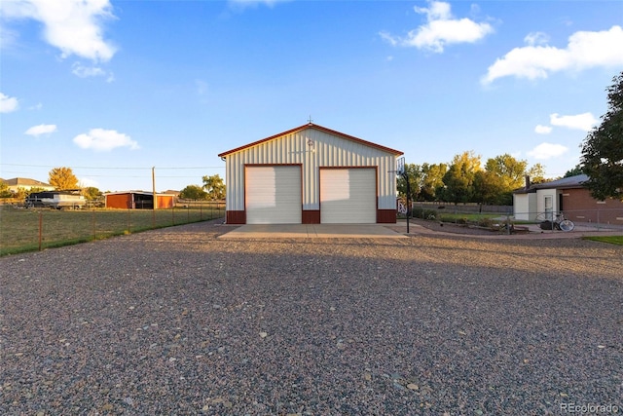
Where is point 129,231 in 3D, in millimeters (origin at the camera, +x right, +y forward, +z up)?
(-8066, 15609, -1038)

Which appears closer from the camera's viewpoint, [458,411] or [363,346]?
[458,411]

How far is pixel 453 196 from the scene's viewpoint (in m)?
43.3

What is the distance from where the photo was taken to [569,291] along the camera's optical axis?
5730mm

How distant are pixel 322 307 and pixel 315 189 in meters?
14.5

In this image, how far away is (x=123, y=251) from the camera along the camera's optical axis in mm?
9992

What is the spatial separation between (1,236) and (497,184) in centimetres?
4031

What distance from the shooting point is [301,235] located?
14242mm

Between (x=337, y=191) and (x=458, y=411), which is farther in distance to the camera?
(x=337, y=191)

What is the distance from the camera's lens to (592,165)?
39.1 ft

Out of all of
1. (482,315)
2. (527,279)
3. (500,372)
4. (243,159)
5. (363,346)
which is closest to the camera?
(500,372)

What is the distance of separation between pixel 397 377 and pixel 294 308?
6.90ft

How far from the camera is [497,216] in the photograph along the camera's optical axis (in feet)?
103

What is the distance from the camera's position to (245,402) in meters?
2.59

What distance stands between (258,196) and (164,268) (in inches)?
464

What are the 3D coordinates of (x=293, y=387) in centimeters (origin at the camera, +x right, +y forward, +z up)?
(-14, 279, -142)

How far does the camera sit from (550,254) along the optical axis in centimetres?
975

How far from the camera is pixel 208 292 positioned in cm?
562

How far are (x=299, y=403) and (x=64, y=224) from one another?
24.1m

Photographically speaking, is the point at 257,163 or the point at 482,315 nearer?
the point at 482,315

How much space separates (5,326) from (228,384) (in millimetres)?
3226

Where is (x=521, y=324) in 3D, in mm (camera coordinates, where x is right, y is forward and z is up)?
(2498, 4184, -1391)

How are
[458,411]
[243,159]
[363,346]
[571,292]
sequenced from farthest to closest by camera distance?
[243,159] > [571,292] > [363,346] > [458,411]
